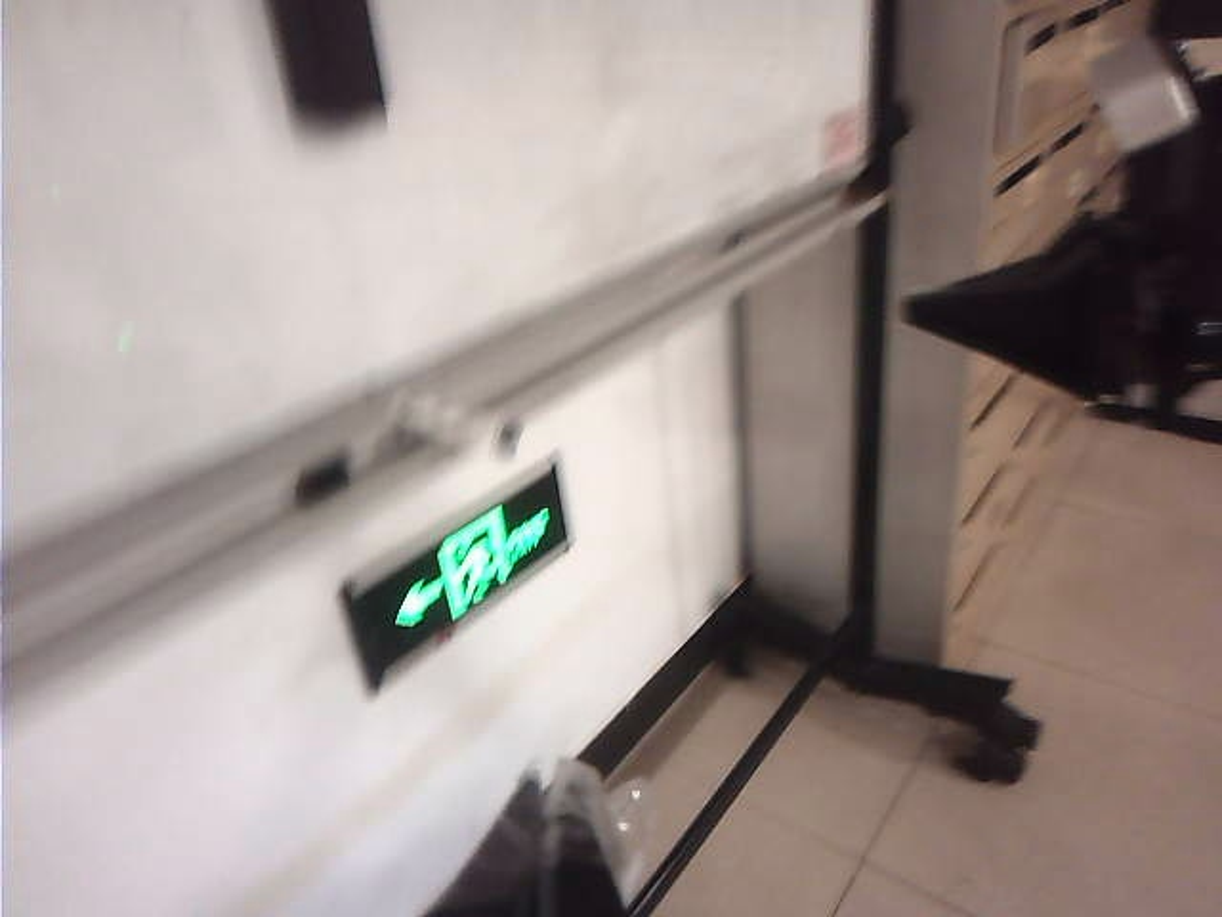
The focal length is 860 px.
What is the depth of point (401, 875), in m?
1.175
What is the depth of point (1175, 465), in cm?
237.2
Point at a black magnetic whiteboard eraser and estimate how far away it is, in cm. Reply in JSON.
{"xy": [327, 54], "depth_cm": 48.1}
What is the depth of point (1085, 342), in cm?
35.2
